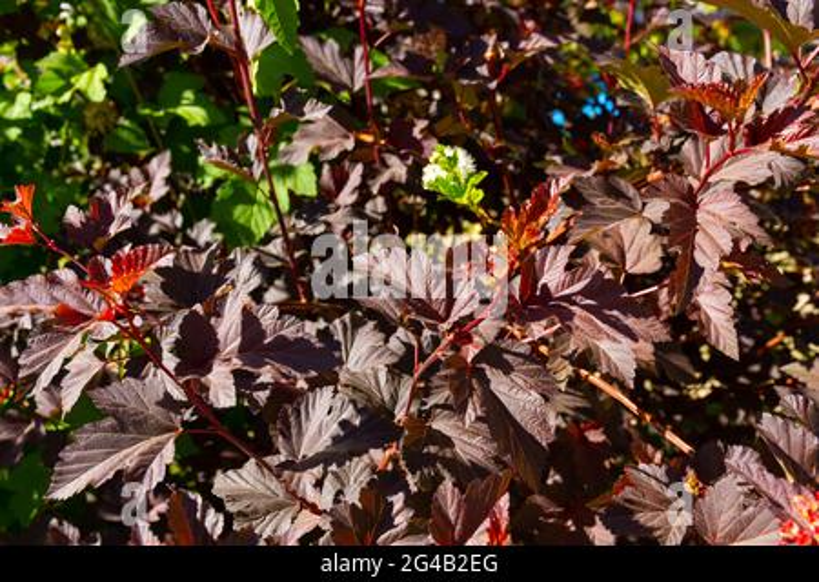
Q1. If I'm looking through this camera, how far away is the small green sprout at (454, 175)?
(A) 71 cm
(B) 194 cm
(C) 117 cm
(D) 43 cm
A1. A

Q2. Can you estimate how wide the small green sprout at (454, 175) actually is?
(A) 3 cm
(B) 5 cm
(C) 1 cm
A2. A

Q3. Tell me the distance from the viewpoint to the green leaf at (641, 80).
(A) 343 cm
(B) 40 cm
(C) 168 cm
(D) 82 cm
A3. D

